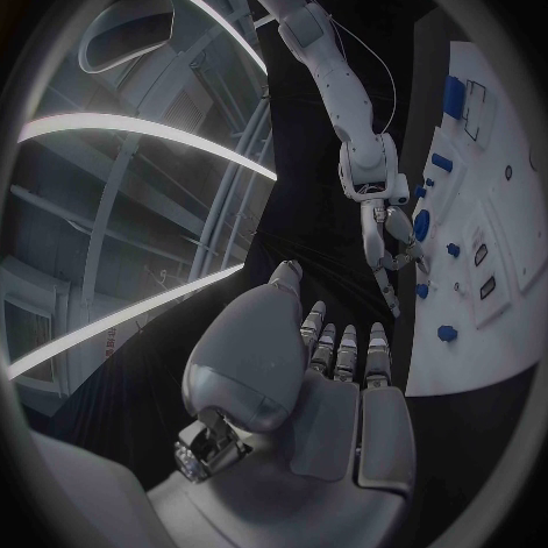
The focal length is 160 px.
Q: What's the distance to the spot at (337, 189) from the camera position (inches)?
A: 46.6 in
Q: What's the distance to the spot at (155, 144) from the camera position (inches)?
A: 59.8 in
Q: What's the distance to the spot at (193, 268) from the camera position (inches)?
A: 83.4 in
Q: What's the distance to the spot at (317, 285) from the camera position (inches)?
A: 40.9 in
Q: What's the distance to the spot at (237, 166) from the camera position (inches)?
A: 83.5 in
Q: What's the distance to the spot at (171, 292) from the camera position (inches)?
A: 60.4 in
